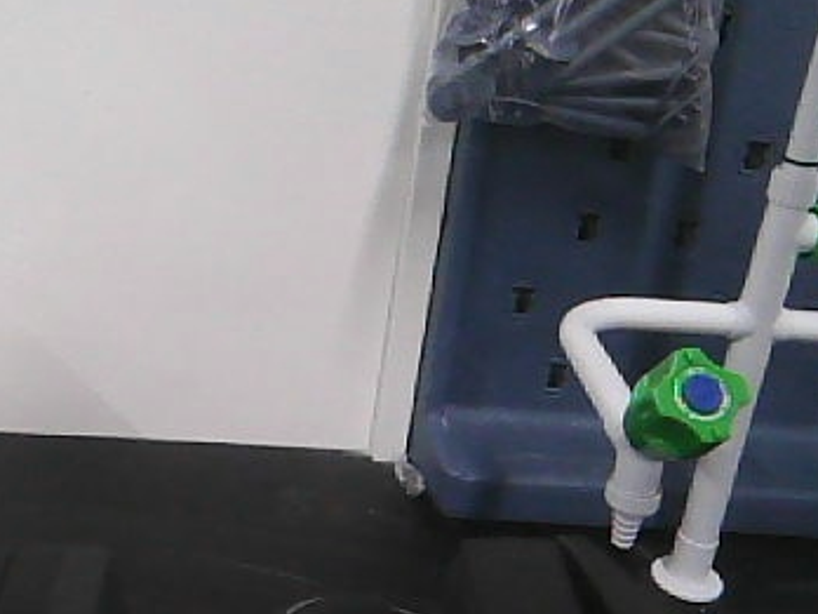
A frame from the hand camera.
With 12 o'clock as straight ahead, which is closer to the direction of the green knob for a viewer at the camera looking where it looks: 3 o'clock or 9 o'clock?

3 o'clock

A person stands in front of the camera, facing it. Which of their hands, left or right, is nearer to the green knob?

left

